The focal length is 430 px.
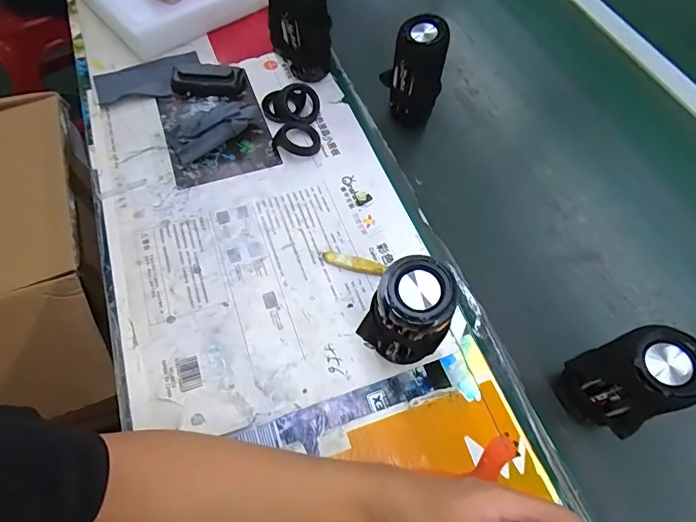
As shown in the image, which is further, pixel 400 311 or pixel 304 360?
pixel 304 360

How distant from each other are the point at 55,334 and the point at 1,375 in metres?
0.081

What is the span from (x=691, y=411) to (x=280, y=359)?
441mm

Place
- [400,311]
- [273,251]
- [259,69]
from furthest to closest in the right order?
[259,69] → [273,251] → [400,311]

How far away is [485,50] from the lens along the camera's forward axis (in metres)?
0.772

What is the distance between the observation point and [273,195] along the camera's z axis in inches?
22.52

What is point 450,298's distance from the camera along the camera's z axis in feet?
1.135

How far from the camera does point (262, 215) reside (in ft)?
1.822

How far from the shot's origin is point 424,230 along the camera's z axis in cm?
55.4

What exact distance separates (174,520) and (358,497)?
0.479 ft

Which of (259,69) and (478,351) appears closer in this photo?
(478,351)

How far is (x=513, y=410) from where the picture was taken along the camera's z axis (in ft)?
1.502

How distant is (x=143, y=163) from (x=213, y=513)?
0.452 meters

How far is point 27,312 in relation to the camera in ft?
1.759

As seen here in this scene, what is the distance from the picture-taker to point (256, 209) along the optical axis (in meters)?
0.558

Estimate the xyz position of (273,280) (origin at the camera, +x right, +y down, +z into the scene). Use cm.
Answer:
(-8.9, 2.4, 51.2)

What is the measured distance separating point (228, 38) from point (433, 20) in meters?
0.401

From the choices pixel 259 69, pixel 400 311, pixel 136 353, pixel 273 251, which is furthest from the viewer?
pixel 259 69

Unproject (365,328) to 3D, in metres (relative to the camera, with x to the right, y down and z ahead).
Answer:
(0.017, 0.065, 0.418)

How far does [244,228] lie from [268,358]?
0.174m

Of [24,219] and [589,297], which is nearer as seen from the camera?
[589,297]

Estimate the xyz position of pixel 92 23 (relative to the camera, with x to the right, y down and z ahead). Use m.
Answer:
(-0.439, -0.409, 0.729)

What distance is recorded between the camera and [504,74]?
744 millimetres
